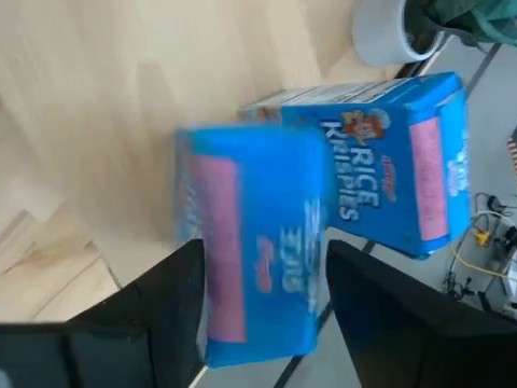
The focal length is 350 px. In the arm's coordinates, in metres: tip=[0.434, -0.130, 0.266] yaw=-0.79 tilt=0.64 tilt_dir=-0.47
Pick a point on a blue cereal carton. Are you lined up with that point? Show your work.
Blue cereal carton: at (389, 122)
Spot straight below the gripper: (266, 254)
Offset right in the image ≈ 0.066 m
Offset up in the image ≈ 0.042 m
Image right, in the arm's axes = (cos(yaw), sin(yaw)) = (cos(-0.79), sin(-0.79)) = (0.704, -0.710)
Image up, in the arm's axes = (-sin(yaw), cos(yaw)) = (0.710, 0.704)
Move = offset right × image right + offset up × image up = 0.066 × (0.704, -0.710) + 0.042 × (0.710, 0.704) = (0.076, -0.017) m
Goal = tip + move = (0.434, -0.130) + (0.076, -0.017) = (0.510, -0.147) m
Distance to move = √(0.076² + (-0.017)²) = 0.078 m
Lined up (within 0.02 m)? 0.078 ≥ 0.02, so no
